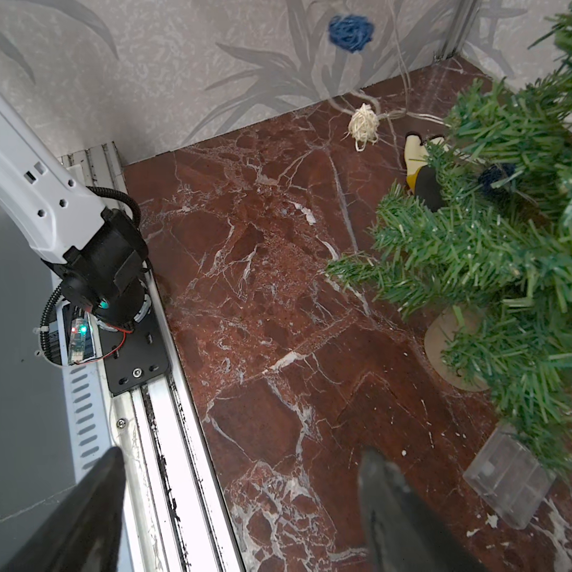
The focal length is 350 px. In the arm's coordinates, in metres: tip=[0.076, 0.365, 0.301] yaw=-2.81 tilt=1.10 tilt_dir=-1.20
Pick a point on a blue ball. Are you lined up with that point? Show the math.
Blue ball: at (495, 177)
Where the gripper would land if lowered vertically: (264, 515)
Offset right in the picture ≈ 0.157 m
Offset up in the picture ≈ 0.159 m
Picture right, in the arm's axes = (cos(yaw), sin(yaw)) = (cos(-2.81), sin(-2.81)) = (-0.946, -0.326)
Picture up, in the arm's axes = (-sin(yaw), cos(yaw)) = (0.326, -0.946)
Move = offset right × picture right + offset up × picture up = 0.157 × (-0.946, -0.326) + 0.159 × (0.326, -0.946) = (-0.097, -0.202) m
Target = tip + move = (0.076, 0.365) + (-0.097, -0.202) = (-0.021, 0.163) m
Length of the move = √((-0.097)² + (-0.202)²) = 0.224 m
Lined up (within 0.02 m)? 0.224 ≥ 0.02, so no
